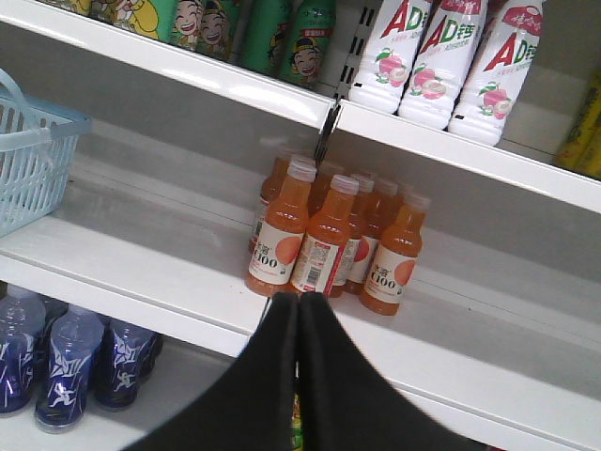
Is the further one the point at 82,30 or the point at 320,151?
the point at 320,151

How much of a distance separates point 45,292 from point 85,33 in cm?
30.8

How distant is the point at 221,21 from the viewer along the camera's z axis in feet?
2.223

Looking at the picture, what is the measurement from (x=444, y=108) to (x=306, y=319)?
0.512 meters

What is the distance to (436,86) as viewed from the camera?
549 mm

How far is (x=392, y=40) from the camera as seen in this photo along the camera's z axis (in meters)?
0.543

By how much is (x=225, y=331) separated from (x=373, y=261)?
289 mm

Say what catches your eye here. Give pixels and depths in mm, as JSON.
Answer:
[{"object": "orange bottles", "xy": [324, 240], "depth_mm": 646}]

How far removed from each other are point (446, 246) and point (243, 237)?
378 mm

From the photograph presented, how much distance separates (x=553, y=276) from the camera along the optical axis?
862 millimetres

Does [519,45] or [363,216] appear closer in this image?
[519,45]

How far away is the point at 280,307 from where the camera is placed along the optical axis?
0.105 meters

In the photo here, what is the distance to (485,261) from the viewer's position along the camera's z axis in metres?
0.868

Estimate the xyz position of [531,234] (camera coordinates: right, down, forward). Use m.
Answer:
(0.420, 0.041, 0.848)

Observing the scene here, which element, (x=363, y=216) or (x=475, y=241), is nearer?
(x=363, y=216)

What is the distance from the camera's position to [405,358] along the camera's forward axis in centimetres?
63.0

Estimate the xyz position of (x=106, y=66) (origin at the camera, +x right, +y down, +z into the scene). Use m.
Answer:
(-0.346, -0.262, 0.842)

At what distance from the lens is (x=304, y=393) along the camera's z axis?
93mm
